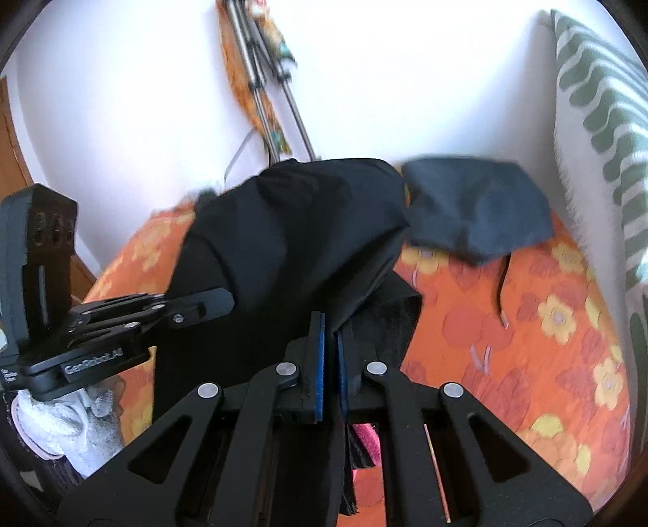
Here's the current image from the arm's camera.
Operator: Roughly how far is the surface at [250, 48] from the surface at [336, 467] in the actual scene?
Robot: approximately 55.1 centimeters
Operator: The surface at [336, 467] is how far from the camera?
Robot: approximately 7.2 centimeters
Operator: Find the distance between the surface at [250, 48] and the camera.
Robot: approximately 33.0 centimeters
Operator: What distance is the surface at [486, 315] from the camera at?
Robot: approximately 23.5 centimeters
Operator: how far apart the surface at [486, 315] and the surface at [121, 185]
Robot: approximately 115.2 centimeters
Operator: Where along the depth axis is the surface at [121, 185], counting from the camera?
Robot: approximately 71.7 centimeters
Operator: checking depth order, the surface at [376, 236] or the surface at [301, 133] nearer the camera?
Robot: the surface at [376, 236]
